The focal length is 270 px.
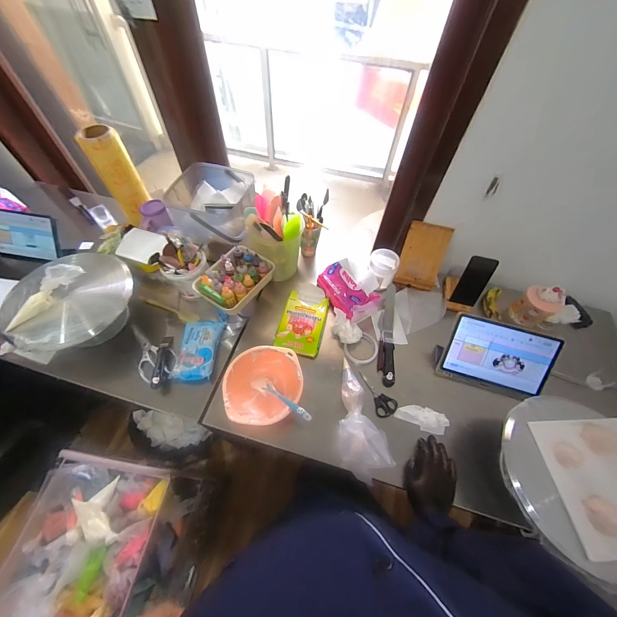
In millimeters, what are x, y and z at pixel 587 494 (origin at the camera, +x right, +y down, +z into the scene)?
(490, 326, 488)

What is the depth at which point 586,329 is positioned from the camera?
80.4cm

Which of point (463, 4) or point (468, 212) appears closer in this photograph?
point (463, 4)

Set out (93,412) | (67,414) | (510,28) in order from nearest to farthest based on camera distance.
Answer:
(510,28) < (67,414) < (93,412)

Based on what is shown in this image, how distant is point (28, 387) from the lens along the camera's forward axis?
31.20 inches

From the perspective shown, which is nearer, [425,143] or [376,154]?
[425,143]

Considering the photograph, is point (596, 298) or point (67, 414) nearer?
point (596, 298)

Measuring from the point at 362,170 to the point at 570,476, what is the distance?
7.151 ft

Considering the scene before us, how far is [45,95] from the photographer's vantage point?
1.017 metres

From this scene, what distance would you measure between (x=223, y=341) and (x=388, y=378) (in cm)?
49.1

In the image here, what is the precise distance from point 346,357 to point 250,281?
33.4cm

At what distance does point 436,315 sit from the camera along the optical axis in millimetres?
828

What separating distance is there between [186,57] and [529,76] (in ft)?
2.651

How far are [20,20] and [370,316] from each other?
1524mm

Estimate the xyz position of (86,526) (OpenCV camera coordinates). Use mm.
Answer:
(-473, 462, 587)

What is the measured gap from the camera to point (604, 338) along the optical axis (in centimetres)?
78.0

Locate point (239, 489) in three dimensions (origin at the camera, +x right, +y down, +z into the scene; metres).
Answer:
(-0.293, 0.764, 1.169)

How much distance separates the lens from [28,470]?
784 millimetres

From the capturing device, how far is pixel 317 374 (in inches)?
29.45

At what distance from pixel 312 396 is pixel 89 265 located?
2.210ft

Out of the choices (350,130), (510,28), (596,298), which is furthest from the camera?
(350,130)

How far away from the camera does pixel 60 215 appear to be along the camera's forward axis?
1.211 meters

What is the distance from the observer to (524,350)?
0.681 metres
